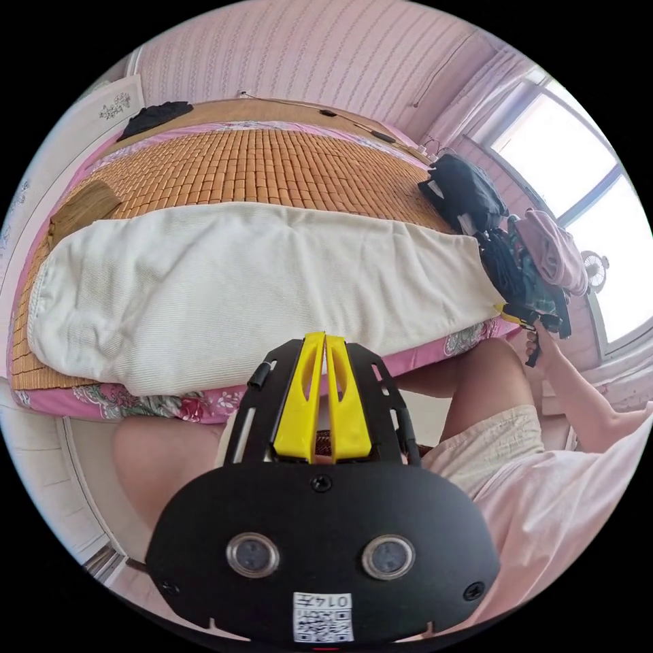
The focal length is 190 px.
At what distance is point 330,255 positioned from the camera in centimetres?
32.5

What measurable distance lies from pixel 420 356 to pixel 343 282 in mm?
228

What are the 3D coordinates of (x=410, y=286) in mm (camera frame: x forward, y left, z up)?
(364, -167, 96)

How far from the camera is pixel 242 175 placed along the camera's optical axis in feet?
1.223

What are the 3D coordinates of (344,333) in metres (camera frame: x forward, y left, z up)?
(0.290, -0.024, 0.000)

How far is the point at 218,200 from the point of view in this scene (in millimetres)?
326

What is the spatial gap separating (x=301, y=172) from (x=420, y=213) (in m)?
0.419

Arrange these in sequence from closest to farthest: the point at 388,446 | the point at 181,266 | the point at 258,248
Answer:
the point at 388,446 < the point at 181,266 < the point at 258,248

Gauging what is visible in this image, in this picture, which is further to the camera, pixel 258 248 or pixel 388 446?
pixel 258 248

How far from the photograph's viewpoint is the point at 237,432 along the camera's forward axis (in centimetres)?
6.2

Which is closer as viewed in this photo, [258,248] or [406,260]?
[258,248]

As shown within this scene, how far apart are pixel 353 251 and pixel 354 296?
3.91 inches

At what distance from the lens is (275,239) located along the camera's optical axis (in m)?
0.300

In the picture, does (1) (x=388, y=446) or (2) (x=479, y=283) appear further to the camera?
(2) (x=479, y=283)

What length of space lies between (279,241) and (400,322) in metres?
0.257

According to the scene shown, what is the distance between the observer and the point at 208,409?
245mm

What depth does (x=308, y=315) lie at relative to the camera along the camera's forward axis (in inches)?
10.94

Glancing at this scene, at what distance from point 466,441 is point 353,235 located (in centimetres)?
45.2

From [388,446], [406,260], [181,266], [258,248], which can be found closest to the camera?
[388,446]

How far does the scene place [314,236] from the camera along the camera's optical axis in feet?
1.073

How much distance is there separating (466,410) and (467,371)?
14.8 cm

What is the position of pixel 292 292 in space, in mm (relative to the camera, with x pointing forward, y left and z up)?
(280, 55, 62)

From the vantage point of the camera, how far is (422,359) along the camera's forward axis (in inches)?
15.22
